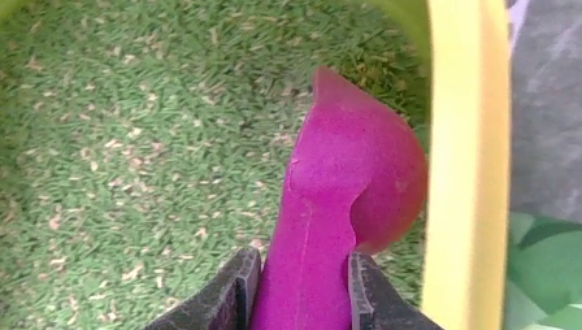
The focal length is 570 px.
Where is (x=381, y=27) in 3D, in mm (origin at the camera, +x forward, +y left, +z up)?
(291, -47, 70)

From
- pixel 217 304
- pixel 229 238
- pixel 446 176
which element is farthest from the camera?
pixel 229 238

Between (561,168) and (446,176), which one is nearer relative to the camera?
(446,176)

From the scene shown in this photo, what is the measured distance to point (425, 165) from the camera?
0.192 m

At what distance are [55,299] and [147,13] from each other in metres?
0.153

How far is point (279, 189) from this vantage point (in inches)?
11.11

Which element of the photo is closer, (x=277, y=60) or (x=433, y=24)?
(x=433, y=24)

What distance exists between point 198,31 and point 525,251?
18.9 centimetres

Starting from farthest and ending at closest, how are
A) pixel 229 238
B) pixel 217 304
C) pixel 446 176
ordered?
pixel 229 238, pixel 446 176, pixel 217 304

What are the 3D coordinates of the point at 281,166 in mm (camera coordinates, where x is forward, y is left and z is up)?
(286, 4, -1)

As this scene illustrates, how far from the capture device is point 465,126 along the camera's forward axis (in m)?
0.155

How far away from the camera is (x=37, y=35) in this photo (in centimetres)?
30.7

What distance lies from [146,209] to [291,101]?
9.2 cm

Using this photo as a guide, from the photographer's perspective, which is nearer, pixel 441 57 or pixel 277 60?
pixel 441 57

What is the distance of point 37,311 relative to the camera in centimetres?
29.1

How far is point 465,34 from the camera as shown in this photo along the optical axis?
15.6 cm

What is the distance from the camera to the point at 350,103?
0.197m

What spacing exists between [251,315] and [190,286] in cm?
16.3

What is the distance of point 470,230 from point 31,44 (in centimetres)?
25.4

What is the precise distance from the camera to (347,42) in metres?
0.290

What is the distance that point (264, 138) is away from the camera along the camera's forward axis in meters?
0.290

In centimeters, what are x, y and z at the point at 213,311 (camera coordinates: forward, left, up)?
(10.4, 1.4, -2.7)

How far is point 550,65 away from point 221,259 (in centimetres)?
19.9
